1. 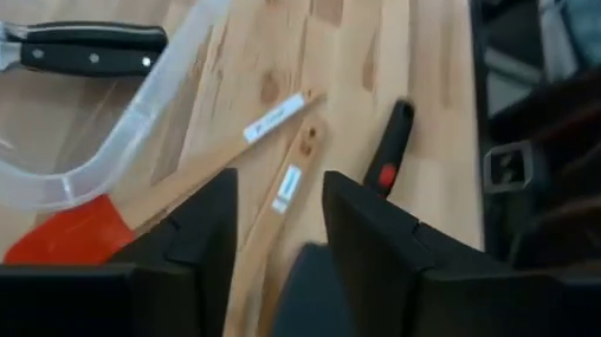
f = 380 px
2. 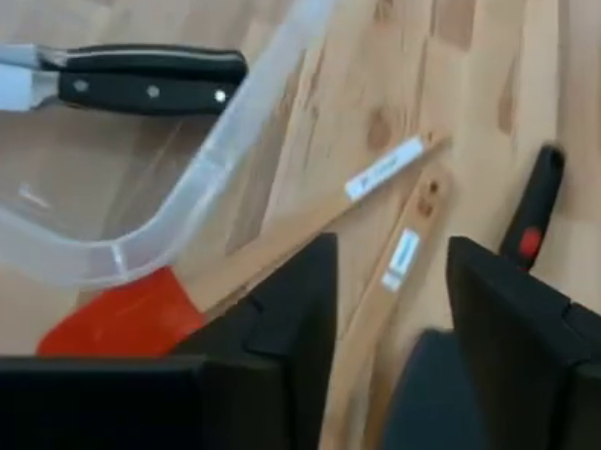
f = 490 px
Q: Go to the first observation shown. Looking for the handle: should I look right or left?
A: Left
